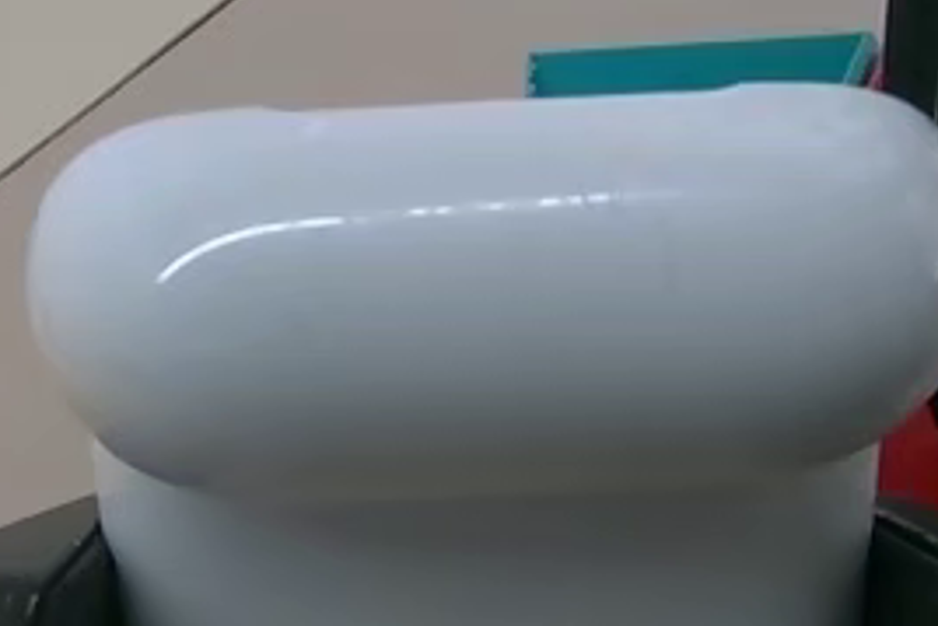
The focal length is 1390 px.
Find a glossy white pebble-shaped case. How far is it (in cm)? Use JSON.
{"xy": [491, 410], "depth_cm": 7.1}
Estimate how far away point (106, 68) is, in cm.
46.0
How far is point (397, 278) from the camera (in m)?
0.07
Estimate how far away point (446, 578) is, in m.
0.08
